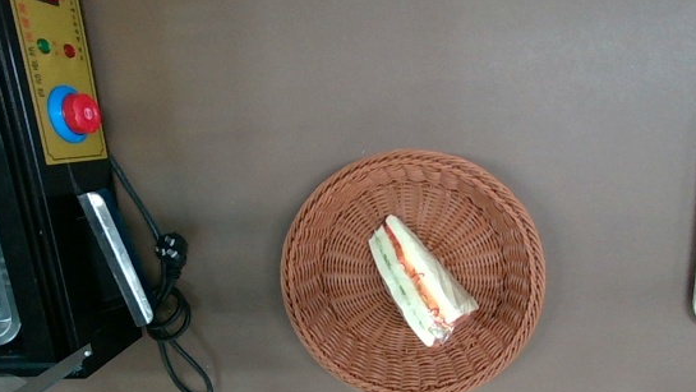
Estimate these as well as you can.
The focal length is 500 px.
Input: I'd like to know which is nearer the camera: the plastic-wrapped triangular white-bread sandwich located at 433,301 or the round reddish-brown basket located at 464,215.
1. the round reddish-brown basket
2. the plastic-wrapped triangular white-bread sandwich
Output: 2
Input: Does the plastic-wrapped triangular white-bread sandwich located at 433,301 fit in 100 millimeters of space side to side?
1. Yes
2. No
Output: 1
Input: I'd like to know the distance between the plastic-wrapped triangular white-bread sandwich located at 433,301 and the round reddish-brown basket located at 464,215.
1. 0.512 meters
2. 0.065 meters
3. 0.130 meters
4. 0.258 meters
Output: 3
